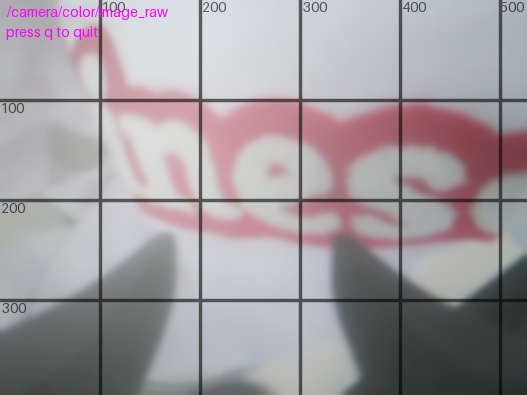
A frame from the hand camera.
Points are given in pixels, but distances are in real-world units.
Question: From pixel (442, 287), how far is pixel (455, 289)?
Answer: around 16 millimetres

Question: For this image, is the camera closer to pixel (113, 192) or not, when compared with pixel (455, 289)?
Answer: yes

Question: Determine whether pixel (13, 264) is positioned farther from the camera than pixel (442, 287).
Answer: no

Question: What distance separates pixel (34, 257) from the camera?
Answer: around 283 millimetres

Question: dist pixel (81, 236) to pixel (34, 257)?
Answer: around 32 millimetres

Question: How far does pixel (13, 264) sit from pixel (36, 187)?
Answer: around 54 millimetres

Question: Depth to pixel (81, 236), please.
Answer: around 294 millimetres

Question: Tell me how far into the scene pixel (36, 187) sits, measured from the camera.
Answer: around 288 millimetres

